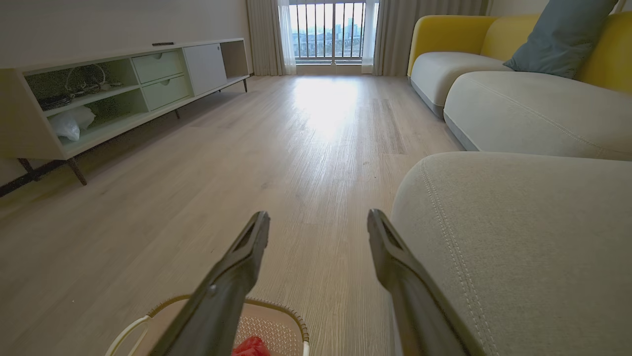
Measured from the camera, the seat seen at (513,237) is 0.27m away.
The distance between the lens and the blue pillow seen at (558,34) is 1.17m.
The surface at (406,98) has a depth from the camera of 2.21m.
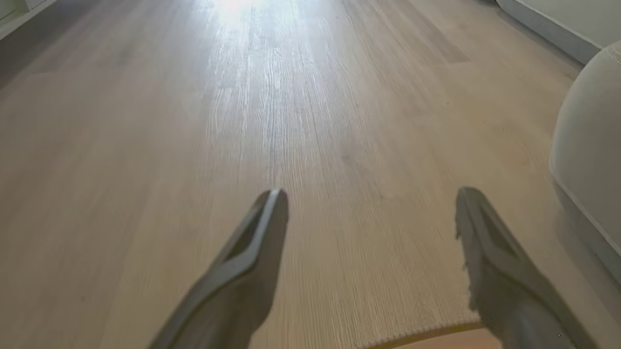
Measured from the camera, the surface at (525,27) is 1.52m away.
The distance between the lens and the surface at (342,23) is 1.72m.
The surface at (156,248) has a depth from the camera of 0.83m.
